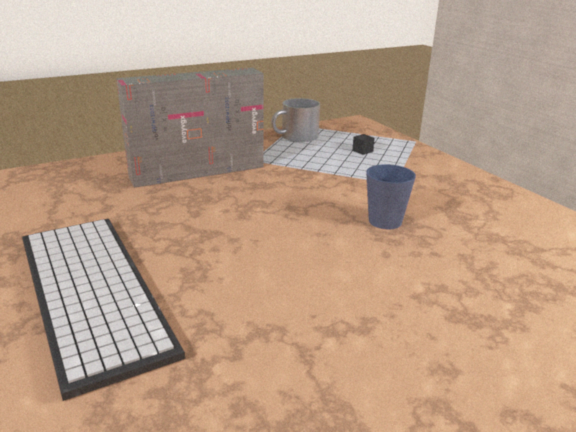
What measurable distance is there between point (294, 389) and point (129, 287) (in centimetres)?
26.3

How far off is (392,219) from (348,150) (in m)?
0.37

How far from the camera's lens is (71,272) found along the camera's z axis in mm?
721

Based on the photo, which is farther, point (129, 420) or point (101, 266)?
point (101, 266)

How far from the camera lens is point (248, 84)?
1.01 meters

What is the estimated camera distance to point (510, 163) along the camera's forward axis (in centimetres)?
134.6

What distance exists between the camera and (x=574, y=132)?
1181mm

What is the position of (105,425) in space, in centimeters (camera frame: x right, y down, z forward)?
(-17.7, 20.3, 51.9)

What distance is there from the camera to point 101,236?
2.654 feet

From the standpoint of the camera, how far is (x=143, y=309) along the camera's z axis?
25.68 inches

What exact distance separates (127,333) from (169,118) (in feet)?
1.58

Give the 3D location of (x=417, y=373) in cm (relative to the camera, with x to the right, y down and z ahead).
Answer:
(14.3, 17.3, 59.0)

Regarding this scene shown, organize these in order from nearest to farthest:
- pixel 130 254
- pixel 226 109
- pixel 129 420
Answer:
pixel 129 420
pixel 130 254
pixel 226 109

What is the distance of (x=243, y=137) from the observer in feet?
3.47

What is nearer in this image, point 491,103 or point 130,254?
point 130,254

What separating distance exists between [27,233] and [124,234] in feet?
0.50

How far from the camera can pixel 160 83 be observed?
943 mm

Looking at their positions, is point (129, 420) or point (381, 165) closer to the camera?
point (129, 420)

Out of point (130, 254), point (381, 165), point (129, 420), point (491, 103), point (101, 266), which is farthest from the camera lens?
point (491, 103)

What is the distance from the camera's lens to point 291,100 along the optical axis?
1281 mm

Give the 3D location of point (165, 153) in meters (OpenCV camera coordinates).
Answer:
(-0.230, -0.118, 1.002)

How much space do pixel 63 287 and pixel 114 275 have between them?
2.57 inches

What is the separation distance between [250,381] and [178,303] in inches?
6.64
